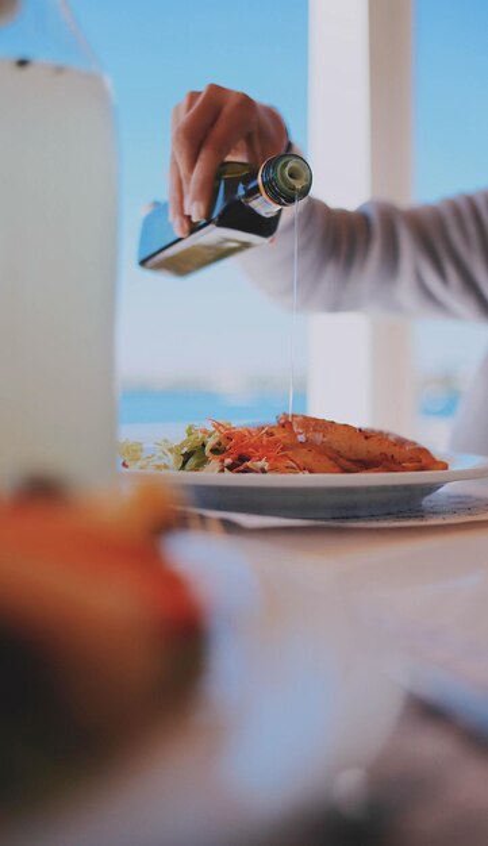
Of the two, the dark glass bottle and the food on plate at <283, 450>, which is closest to the camera?

food on plate

i wonder if the dark glass bottle is wider than 5 centimeters

yes

Check the length of the food on plate at <283, 450>. I need it in cm. Just the number.

20.8

